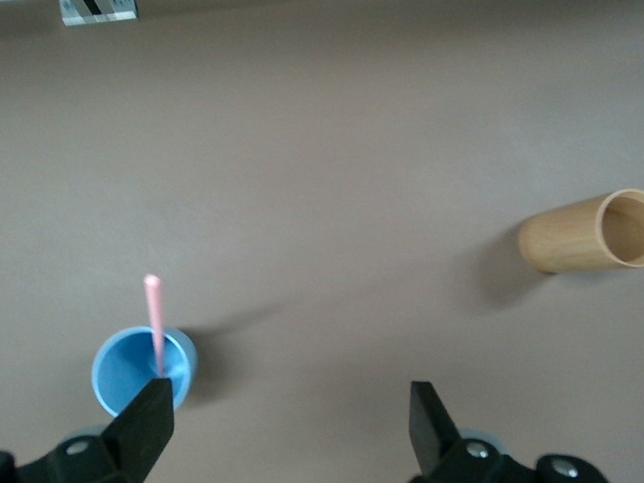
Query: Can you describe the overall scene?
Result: A plain greyish surface is seen from above, with a blue cup holding a pink stick on the left and a light wooden cup on the right. Two black gripper fingers reach in from the bottom, and part of a metallic object shows at the top left.
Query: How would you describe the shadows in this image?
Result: Soft and blurry-edged
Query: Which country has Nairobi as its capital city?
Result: Kenya
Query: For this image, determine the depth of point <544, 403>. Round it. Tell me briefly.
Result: The camera is 50cm from point <544, 403>.
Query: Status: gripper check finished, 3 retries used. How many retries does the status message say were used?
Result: The status message says 3 retries were used.
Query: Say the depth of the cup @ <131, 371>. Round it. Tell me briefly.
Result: Roughly 40cm from the viewpoint.
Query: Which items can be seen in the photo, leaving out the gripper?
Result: A blue cup, a pink stick, a wooden cup and a partly visible metallic object
